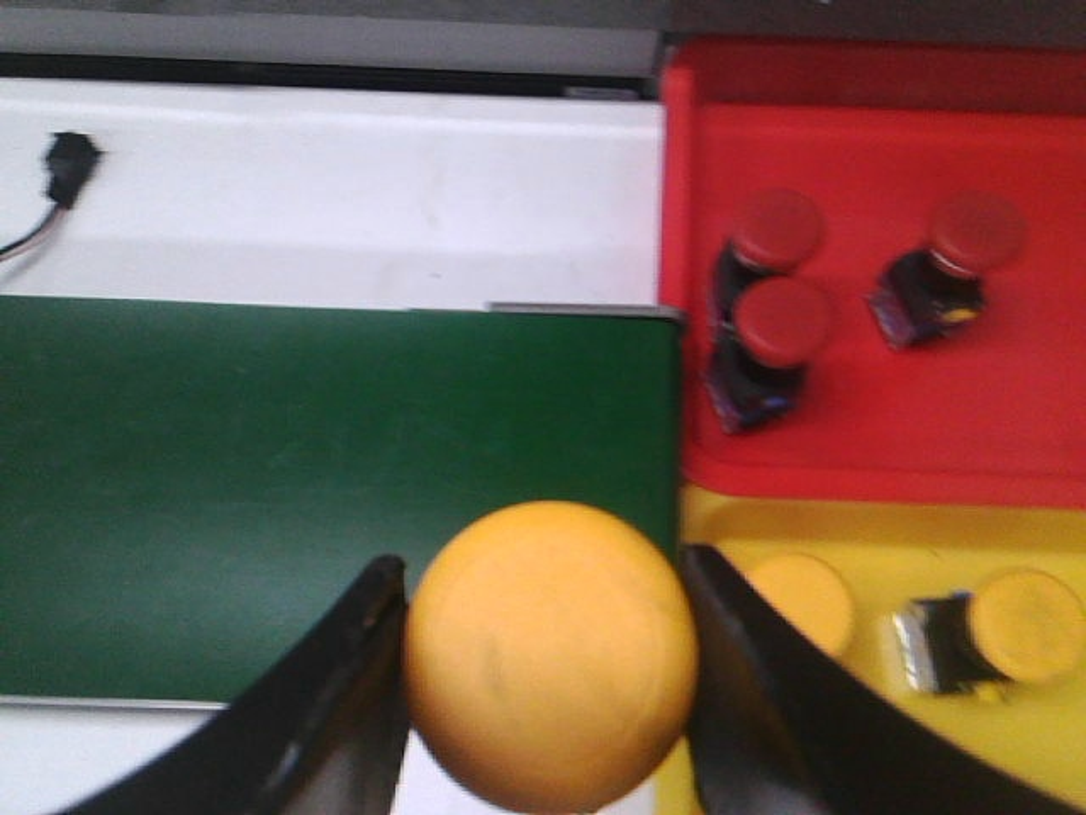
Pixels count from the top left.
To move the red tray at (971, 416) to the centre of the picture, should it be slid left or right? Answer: Left.
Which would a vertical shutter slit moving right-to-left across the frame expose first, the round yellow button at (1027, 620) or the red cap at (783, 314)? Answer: The round yellow button.
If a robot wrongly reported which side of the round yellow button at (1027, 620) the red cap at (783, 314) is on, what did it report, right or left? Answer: Right.
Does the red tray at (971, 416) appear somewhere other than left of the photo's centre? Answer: Yes.
